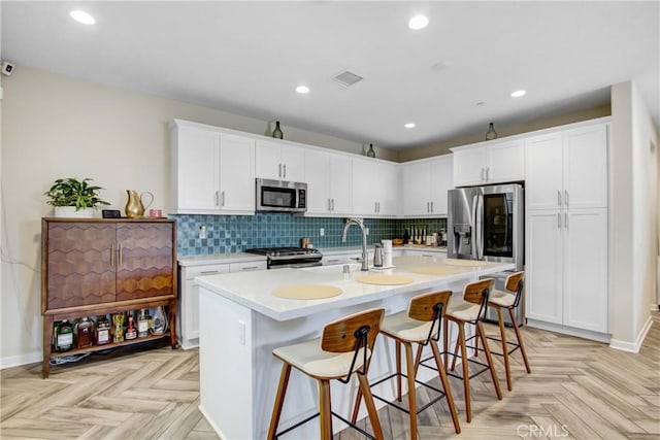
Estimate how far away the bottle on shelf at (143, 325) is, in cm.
323.1
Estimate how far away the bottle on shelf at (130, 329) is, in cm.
314.1
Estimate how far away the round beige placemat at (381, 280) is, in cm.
200.8
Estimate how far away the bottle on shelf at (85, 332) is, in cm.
291.0
